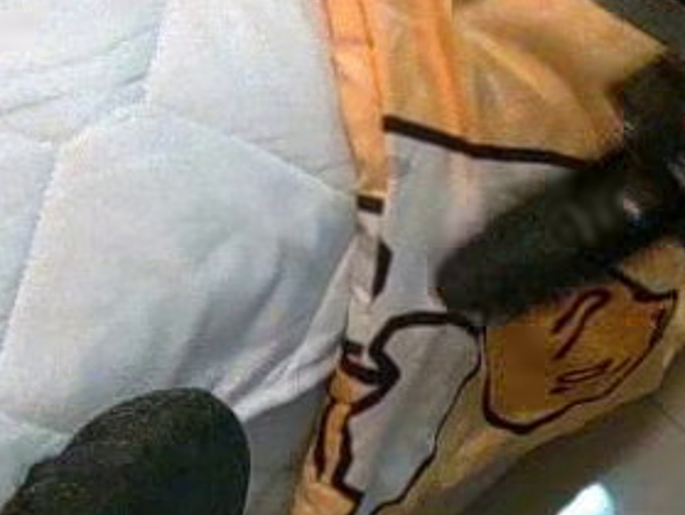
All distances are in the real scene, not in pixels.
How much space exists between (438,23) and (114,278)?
148mm

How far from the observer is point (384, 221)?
1.200 feet

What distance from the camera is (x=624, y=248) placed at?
327 millimetres

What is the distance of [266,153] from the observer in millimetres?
354

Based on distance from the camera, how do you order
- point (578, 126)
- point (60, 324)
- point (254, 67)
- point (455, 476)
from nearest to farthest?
1. point (60, 324)
2. point (254, 67)
3. point (578, 126)
4. point (455, 476)

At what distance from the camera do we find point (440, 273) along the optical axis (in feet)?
1.242

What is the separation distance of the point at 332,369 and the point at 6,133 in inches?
5.50

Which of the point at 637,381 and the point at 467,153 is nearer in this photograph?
the point at 467,153

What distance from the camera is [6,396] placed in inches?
12.11

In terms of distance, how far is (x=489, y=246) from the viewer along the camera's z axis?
0.359 metres

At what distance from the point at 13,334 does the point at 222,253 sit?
70 millimetres

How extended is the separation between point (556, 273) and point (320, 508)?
14.5cm

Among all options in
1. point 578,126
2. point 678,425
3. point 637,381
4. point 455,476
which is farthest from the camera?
point 678,425

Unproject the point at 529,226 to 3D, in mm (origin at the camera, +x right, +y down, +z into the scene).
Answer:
(65, -10, 346)

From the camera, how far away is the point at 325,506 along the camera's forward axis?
409 mm

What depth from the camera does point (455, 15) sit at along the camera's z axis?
14.86 inches

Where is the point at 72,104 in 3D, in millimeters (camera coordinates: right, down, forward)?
(-84, -47, 339)

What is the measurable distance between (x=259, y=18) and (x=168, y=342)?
0.120 m

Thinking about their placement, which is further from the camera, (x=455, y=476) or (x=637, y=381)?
(x=637, y=381)

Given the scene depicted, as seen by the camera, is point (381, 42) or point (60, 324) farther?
point (381, 42)

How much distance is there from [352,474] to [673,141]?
0.187 metres

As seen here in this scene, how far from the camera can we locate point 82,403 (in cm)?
32.0

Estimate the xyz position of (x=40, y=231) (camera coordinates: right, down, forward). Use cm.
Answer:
(-9.0, -0.6, 32.1)
